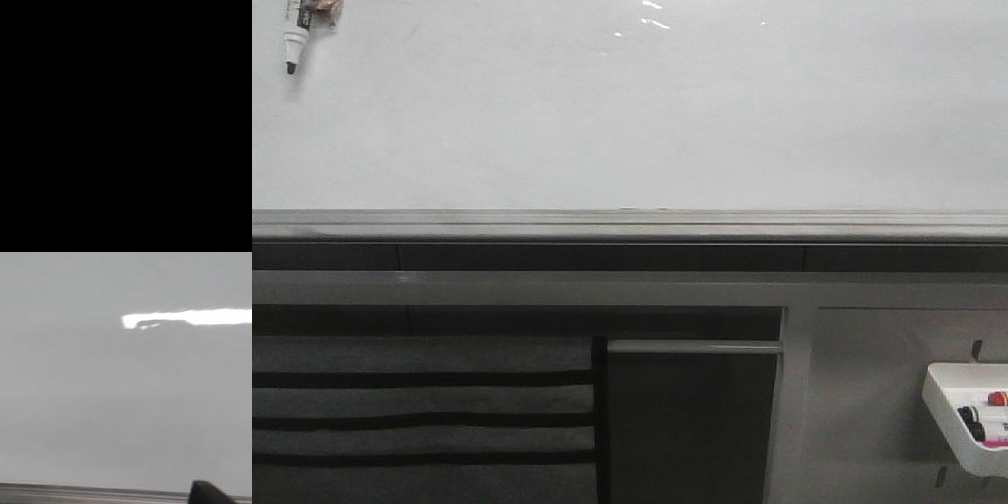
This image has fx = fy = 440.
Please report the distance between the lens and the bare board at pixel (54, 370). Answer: 33.8 cm
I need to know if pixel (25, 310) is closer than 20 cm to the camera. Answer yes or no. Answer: no
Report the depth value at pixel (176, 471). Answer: 33.9 cm
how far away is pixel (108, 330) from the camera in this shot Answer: 33.0 cm
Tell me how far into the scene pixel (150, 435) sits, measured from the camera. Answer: 33.7 cm
